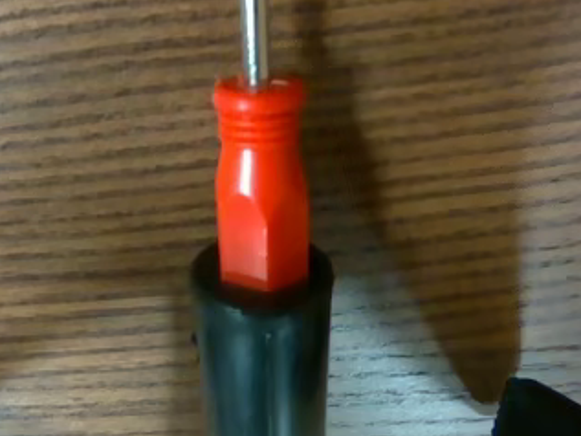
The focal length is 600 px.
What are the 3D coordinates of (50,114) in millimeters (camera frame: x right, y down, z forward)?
(-31, -13, 72)

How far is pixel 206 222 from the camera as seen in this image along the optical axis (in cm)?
8.3

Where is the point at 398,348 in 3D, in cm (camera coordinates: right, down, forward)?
(1.7, 2.1, 10.0)

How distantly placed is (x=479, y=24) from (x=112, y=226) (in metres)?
0.05

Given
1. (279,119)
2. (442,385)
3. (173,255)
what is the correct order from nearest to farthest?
(279,119)
(173,255)
(442,385)

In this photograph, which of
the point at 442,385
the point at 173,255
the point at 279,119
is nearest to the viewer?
the point at 279,119

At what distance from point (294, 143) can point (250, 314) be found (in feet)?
0.07

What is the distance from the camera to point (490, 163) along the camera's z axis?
85mm

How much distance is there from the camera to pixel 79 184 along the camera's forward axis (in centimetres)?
7.7

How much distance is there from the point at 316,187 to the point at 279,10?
0.081 ft

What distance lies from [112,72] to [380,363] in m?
0.06

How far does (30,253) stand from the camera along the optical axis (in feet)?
0.27

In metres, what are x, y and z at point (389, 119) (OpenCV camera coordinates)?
(0.013, -0.013, 0.080)

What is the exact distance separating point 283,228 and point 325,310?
13 millimetres

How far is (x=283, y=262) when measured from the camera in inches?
2.80

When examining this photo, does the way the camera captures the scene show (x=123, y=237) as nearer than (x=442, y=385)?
Yes

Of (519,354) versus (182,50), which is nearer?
(182,50)

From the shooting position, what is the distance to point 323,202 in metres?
0.08

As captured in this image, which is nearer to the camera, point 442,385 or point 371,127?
point 371,127

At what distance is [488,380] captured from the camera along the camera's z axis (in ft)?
0.35

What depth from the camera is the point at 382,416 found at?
0.11 meters

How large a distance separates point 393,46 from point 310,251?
2.8 centimetres

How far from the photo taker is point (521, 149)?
85 millimetres
